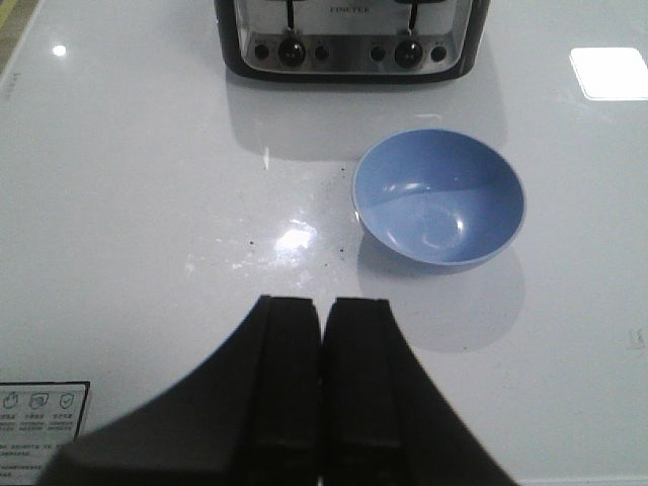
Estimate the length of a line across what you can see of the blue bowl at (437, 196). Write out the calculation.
Physical span ≈ 13.4 cm
Edges: (357, 170), (521, 224)
Apparent span = sqrt((521 - 357)^2 + (224 - 170)^2) = 173 px
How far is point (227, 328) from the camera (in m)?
0.39
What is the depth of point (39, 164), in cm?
47.9
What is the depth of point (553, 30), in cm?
58.2
